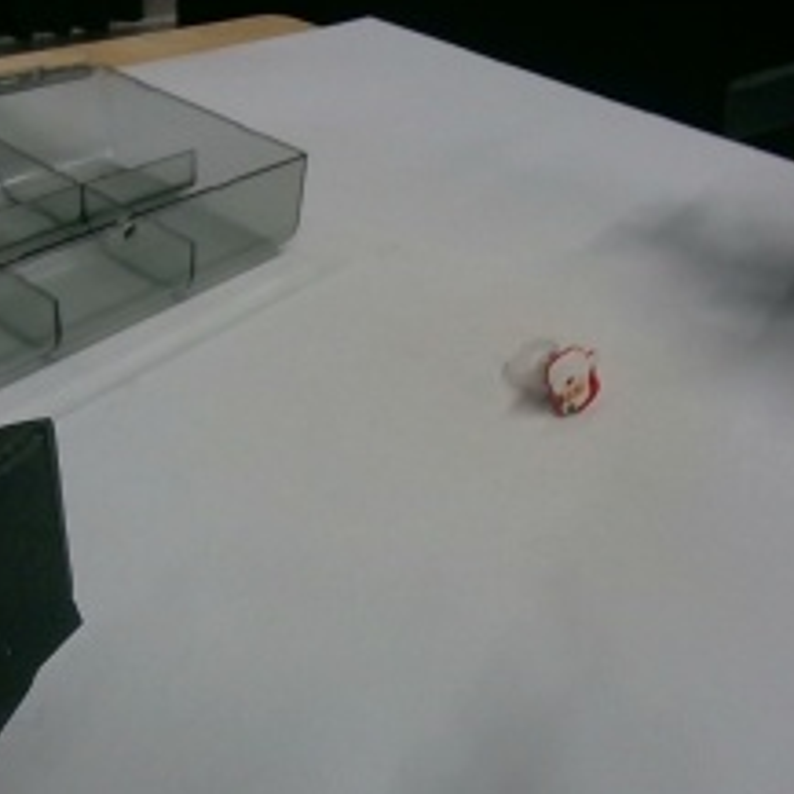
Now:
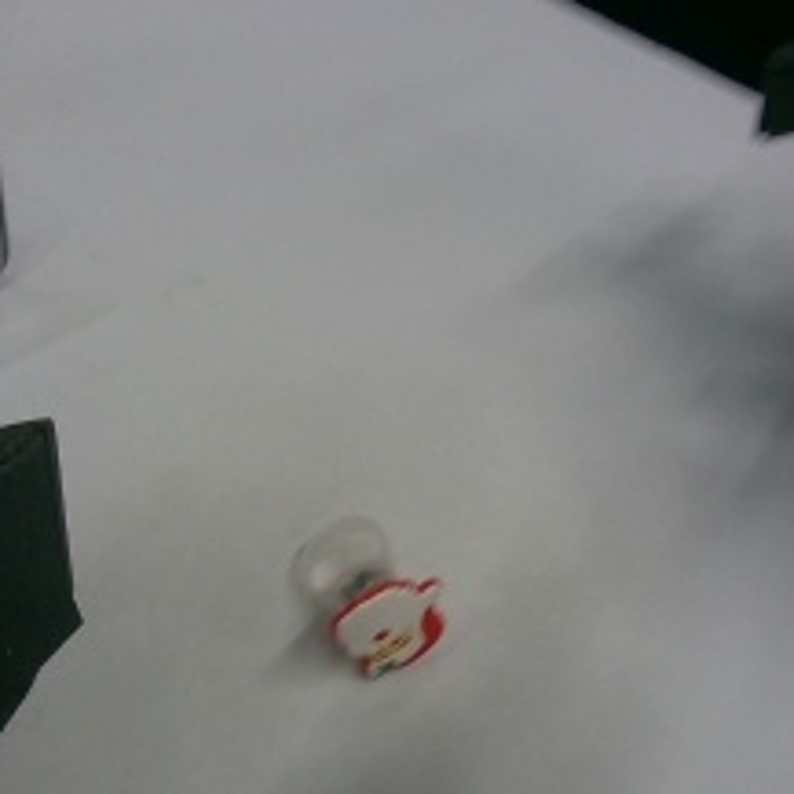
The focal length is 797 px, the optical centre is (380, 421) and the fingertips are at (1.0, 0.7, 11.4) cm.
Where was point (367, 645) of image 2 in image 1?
[562, 387]
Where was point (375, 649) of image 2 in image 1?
[566, 391]
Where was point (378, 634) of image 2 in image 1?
[568, 380]
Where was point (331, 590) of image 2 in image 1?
[532, 371]
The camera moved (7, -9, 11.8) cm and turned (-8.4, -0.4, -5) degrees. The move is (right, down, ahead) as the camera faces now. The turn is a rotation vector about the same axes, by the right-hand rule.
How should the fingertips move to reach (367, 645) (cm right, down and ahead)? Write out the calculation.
In image 1: (562, 387)
Lens distortion: small
Without the rotation = (562, 387) rotated by (8.4, 0.4, 5) degrees = (578, 285)
Parallax in y = 285 - 645 = -360 px
Pixels from centre = 285 - 421 = -136 px
Depth = (focal length · move down - pixels from centre · move ahead) / parallax = (797 · (-9) - (-136) · 11.8) / (-360) = (-7173 - (-1604.8)) / (-360) = -5568.2 / (-360) = 15.5 cm
Right of the camera = (x - centre x) · depth / focal length = (367 - 380) · 15.5 / 797 = -0.3 cm
Down from the camera = (y - centre y) · depth / focal length = (645 - 421) · 15.5 / 797 = 4.4 cm
From the fingertips = (right, down, depth) - fingertips = (-0.3, 4.4, 15.5) - (1.0, 0.7, 11.4) = (-1.3, 3.7, 4.1) cm
Is that point where the fingertips would close? no
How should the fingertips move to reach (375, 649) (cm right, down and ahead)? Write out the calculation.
In image 1: (566, 391)
Lens distortion: small
Without the rotation = (566, 391) rotated by (8.4, 0.4, 5) degrees = (582, 289)
Parallax in y = 289 - 649 = -360 px
Pixels from centre = 289 - 421 = -132 px
Depth = (focal length · move down - pixels from centre · move ahead) / parallax = (797 · (-9) - (-132) · 11.8) / (-360) = (-7173 - (-1557.6)) / (-360) = -5615.4 / (-360) = 15.6 cm
Right of the camera = (x - centre x) · depth / focal length = (375 - 380) · 15.6 / 797 = -0.1 cm
Down from the camera = (y - centre y) · depth / focal length = (649 - 421) · 15.6 / 797 = 4.5 cm
From the fingertips = (right, down, depth) - fingertips = (-0.1, 4.5, 15.6) - (1.0, 0.7, 11.4) = (-1.1, 3.8, 4.2) cm
Is that point where the fingertips would close? no
